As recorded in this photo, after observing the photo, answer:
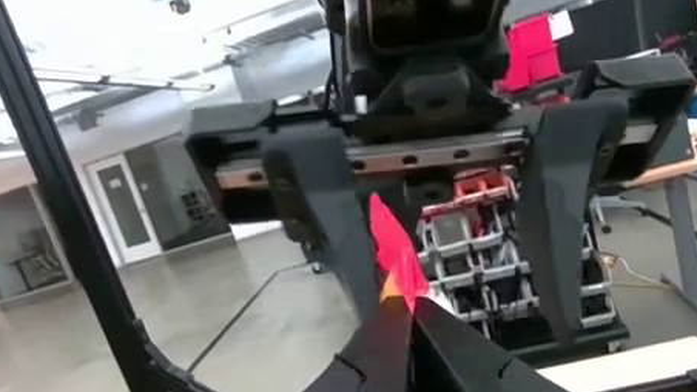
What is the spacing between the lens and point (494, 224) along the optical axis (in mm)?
2196

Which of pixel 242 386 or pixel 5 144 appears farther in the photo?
pixel 5 144

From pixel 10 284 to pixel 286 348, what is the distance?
355.8 centimetres

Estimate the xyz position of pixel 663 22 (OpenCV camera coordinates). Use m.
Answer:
(2.688, -1.475, 4.267)

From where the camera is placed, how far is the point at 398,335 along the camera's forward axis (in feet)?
0.27

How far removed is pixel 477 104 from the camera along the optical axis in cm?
18.9

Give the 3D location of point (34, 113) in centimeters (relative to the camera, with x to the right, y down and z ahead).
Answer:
(-37.5, -9.8, 60.5)

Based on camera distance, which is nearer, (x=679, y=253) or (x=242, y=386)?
(x=679, y=253)

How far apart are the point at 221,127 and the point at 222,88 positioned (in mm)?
5446

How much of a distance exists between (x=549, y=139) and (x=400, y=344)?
0.12m

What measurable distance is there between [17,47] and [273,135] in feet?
1.90

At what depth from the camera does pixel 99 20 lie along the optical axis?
429.7cm

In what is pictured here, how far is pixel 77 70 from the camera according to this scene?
464.7 cm

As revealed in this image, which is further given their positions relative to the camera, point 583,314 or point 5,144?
point 5,144

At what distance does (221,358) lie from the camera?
3.38m

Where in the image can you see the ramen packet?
(392, 264)

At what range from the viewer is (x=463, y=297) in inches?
88.61

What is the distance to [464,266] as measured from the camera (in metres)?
2.23
